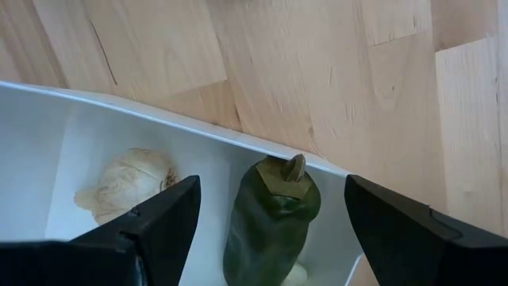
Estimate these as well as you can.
Input: Measured only along the gripper's pointing direction, how far away from the fingertips is the white garlic at (138,175)? Reply in plain English.
Output: It's 1.6 cm.
Input: Relative to the gripper's current aim, how far over and up or down is the white tray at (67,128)? Reply in plain English.
Output: I'd say 12.9 cm left and 0.8 cm up.
Input: how far in front of the tool tip is the white tray, along the approach
Reply in plain English.
Output: About 6.0 cm along the axis.
